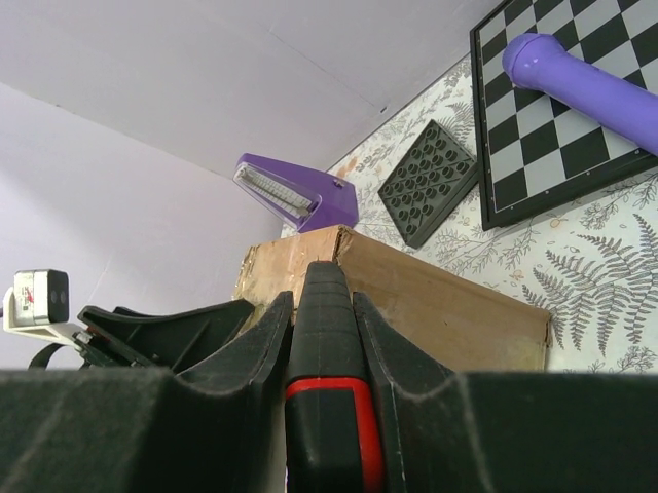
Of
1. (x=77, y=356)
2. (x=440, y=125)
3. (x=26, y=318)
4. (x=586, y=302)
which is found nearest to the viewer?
(x=26, y=318)

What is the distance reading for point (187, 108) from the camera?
2.562ft

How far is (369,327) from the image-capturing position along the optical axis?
109 millimetres

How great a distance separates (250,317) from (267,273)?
1.50 inches

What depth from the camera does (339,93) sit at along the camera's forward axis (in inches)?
27.69

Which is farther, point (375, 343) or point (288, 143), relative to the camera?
point (288, 143)

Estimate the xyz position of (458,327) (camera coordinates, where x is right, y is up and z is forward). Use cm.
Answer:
(8.8, -5.2, 27.6)

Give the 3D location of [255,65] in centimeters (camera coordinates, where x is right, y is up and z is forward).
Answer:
(-12.3, 31.1, 67.1)

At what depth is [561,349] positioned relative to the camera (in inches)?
12.65

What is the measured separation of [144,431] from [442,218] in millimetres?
479

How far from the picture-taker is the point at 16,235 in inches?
27.92

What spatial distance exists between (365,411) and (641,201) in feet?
1.09

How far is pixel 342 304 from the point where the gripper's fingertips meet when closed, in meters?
0.03

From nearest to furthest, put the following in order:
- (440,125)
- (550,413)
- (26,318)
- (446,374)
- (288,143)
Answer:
(550,413) → (446,374) → (26,318) → (440,125) → (288,143)

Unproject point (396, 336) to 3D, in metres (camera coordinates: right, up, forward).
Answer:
(0.017, -0.022, 0.102)

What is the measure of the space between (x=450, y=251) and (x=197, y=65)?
0.53 meters

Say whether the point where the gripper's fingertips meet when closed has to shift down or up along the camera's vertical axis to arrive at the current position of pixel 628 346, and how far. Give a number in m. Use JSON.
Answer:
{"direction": "down", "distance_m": 0.049}

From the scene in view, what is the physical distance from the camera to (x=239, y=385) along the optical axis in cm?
7.0

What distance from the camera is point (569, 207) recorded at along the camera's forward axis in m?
0.36

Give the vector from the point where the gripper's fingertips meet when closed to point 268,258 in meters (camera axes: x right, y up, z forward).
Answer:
(-0.048, 0.013, 0.179)

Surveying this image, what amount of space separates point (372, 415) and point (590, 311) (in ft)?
1.00

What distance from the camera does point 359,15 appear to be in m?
0.57

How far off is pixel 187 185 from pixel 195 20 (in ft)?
1.27

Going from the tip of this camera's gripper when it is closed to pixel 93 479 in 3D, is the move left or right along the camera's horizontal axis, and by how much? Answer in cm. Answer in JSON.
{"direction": "left", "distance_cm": 1.6}

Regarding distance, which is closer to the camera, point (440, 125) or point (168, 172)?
point (440, 125)

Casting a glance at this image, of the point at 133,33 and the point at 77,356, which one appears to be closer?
the point at 133,33

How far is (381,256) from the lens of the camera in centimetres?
25.3
